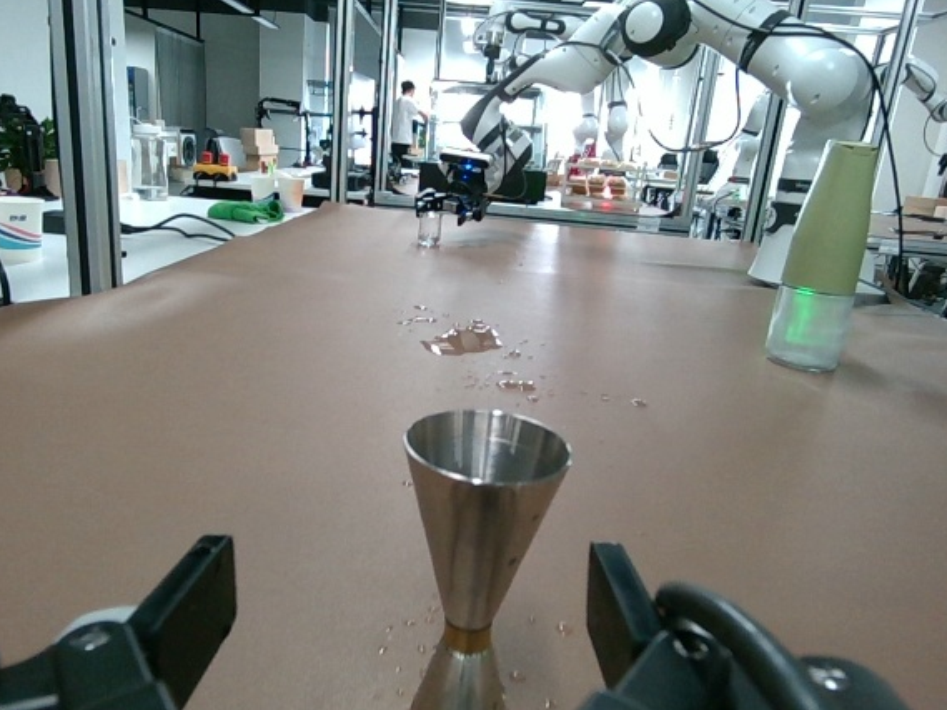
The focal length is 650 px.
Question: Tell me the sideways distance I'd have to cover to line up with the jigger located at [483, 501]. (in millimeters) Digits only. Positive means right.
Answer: +19

